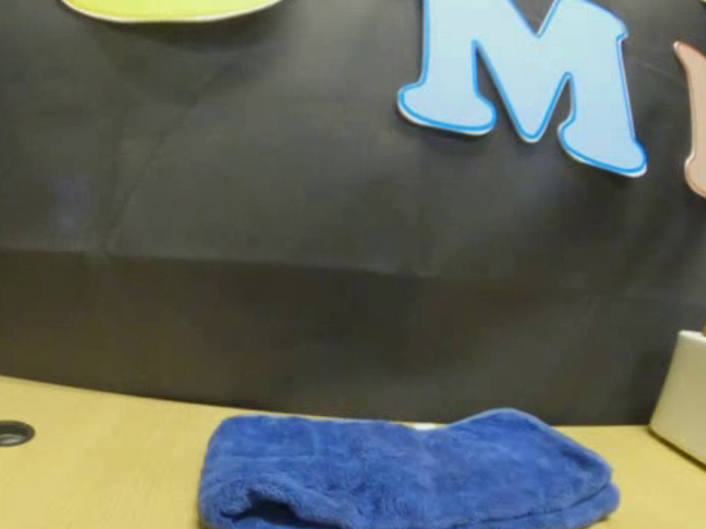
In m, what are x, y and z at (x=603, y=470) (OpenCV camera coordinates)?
(0.237, 0.193, 0.362)

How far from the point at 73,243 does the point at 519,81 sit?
1.913ft

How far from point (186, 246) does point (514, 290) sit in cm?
39.4

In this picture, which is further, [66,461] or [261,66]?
[261,66]

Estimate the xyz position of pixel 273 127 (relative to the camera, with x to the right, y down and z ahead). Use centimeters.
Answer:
(-8.2, -17.6, 52.2)

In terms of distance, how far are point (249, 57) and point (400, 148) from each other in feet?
0.688

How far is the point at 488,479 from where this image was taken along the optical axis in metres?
0.363

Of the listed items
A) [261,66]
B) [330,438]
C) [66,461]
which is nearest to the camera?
[66,461]

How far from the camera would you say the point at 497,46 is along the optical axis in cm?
56.3

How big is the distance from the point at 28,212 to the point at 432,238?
1.504ft

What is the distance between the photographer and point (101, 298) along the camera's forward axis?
0.484 meters

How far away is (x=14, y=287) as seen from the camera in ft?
1.494

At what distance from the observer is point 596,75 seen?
0.572 meters

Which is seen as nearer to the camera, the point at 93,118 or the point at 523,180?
the point at 93,118

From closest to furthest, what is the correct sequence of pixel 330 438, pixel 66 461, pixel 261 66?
pixel 66 461, pixel 330 438, pixel 261 66

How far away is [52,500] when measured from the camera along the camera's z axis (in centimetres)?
26.2

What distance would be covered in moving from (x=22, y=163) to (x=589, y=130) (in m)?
0.693

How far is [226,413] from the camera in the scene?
0.508 metres

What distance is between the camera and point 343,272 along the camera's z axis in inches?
21.29

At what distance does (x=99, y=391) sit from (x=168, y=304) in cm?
15.4

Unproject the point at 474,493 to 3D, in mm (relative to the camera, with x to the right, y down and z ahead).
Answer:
(107, 199, 342)

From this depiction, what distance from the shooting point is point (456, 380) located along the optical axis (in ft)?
1.939

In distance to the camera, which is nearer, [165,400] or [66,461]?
[66,461]
